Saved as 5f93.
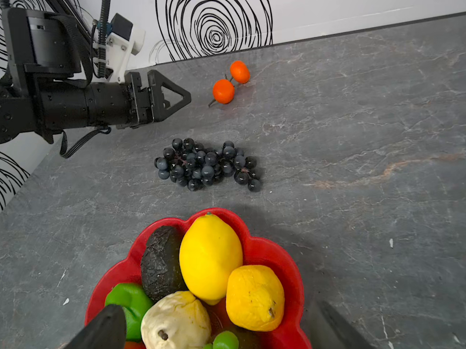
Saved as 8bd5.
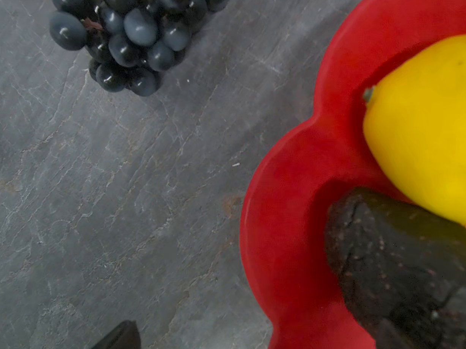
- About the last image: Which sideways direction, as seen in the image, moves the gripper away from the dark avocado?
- Left.
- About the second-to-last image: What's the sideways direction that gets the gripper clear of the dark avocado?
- Right.
